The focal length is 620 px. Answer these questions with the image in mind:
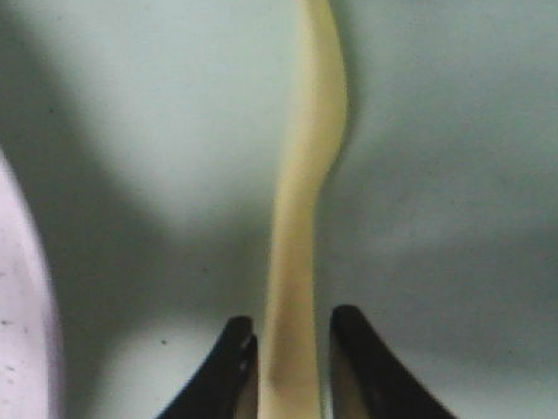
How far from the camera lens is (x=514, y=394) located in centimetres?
14.9

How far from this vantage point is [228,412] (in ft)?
0.267

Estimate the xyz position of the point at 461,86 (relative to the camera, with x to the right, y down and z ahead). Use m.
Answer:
(0.040, -0.027, 0.137)

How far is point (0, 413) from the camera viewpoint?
0.448ft

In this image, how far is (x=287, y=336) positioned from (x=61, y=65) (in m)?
0.078

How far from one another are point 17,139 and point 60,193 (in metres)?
0.015

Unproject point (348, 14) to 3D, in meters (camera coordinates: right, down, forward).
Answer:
(0.015, -0.042, 0.134)

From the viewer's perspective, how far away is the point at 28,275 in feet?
0.402

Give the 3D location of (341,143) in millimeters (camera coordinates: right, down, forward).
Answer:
(14, -15, 138)

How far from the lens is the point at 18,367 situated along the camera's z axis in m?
0.133

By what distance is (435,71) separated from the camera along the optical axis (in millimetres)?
136

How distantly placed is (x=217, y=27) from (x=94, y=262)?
0.059 metres

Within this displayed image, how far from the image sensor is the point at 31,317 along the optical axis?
128 mm

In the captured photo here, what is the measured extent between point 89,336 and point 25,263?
0.030 m

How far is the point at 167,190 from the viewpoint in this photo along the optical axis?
5.50 inches

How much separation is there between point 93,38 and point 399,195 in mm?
75

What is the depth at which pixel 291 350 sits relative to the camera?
0.142 m

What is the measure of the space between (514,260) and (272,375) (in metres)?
0.061
